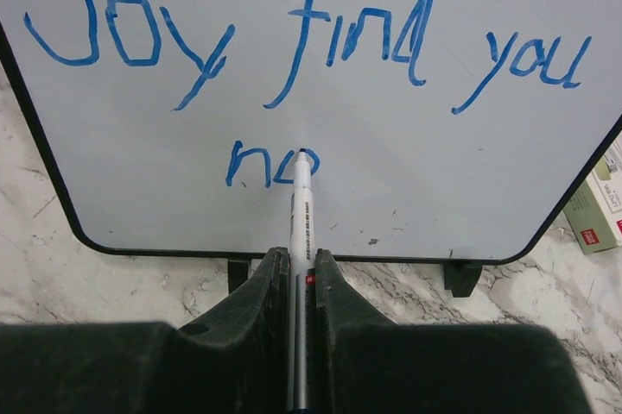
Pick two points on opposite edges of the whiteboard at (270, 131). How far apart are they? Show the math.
Real size ≈ 29.6 cm
Edge pixels: (33, 131), (618, 131)
Size in the image = 618 - 33 = 585 px
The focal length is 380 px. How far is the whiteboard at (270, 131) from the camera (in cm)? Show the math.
Distance from the camera = focal length · real size / size in the image = 380 · 29.6 / 585 = 19.2 cm
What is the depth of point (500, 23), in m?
0.16
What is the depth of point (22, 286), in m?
0.24
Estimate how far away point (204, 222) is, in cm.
22.2
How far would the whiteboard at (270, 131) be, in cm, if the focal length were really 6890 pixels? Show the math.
Distance from the camera = focal length · real size / size in the image = 6890 · 29.6 / 585 = 348.6 cm
